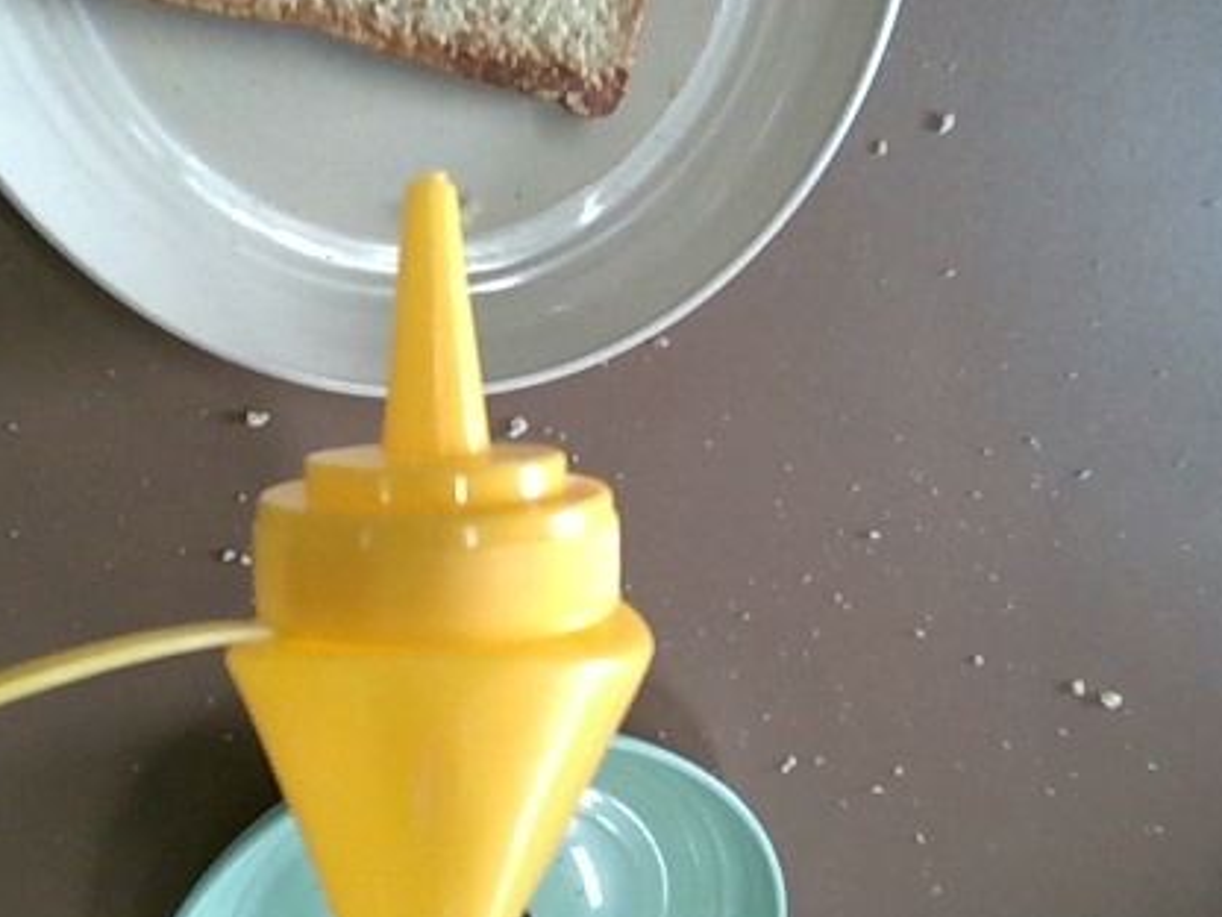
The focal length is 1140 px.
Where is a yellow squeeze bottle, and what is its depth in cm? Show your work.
Pixel: (442, 680)
Edge pixels: (275, 767), (648, 662)
Apparent size = √((648 − 275)² + (767 − 662)²) = 387 px
Real size ≈ 4.1 cm
Distance = focal length × real size ÷ apparent size = 1140 × 4.1 ÷ 387 = 12.1 cm
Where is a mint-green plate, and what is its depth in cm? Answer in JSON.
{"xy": [659, 912], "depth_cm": 37.3}
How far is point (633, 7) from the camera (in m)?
0.23
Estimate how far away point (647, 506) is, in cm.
31.0
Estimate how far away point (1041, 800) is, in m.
0.41
